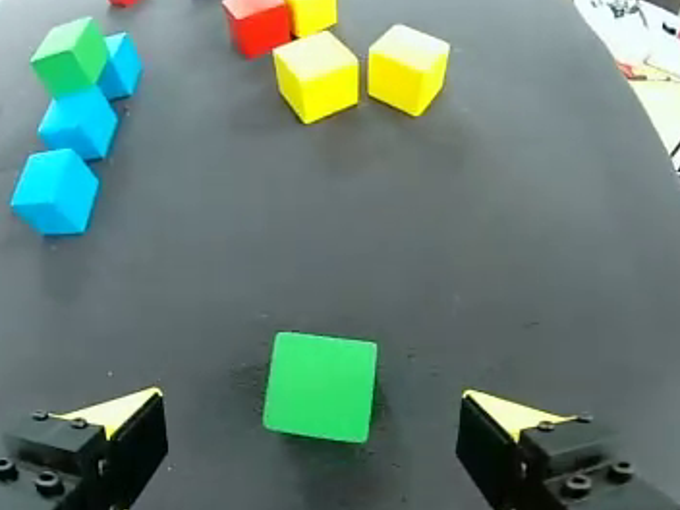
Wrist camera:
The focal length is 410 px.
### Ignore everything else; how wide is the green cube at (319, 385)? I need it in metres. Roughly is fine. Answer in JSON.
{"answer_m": 0.03}

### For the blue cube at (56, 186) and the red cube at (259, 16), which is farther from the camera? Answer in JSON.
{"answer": "red cube"}

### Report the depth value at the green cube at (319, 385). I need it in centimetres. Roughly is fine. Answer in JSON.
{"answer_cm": 11}

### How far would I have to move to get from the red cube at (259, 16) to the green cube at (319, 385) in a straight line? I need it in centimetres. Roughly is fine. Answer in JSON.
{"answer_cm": 20}

